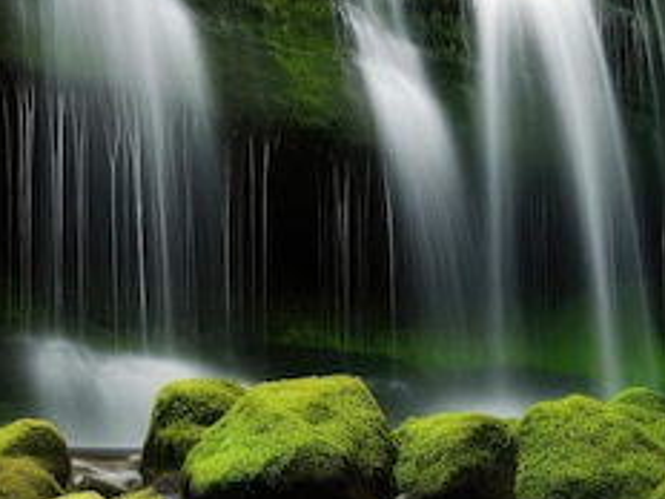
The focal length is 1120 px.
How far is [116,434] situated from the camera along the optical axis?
12.7 meters

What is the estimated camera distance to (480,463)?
638 centimetres

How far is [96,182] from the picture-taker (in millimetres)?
12941

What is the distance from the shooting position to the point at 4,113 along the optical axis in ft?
40.3

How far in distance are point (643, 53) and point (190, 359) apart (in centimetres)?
784

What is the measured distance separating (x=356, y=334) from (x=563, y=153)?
378cm

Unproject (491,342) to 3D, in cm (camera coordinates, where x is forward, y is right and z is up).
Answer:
(1615, 220, -133)

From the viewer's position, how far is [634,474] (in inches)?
239

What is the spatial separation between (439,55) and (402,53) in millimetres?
583

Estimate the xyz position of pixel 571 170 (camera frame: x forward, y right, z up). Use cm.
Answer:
(1621, 326, 107)

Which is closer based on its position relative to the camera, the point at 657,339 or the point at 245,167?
the point at 245,167

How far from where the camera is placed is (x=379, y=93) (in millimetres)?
14601

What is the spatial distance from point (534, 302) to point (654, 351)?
232cm

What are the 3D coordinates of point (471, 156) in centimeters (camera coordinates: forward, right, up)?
(1542, 181, 123)

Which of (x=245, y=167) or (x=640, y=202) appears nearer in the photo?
(x=245, y=167)

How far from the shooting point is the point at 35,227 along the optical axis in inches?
512

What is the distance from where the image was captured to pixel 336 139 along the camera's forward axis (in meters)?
14.2

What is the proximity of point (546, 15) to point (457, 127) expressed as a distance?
216 cm

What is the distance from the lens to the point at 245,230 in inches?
563

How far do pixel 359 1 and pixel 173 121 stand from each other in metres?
3.22
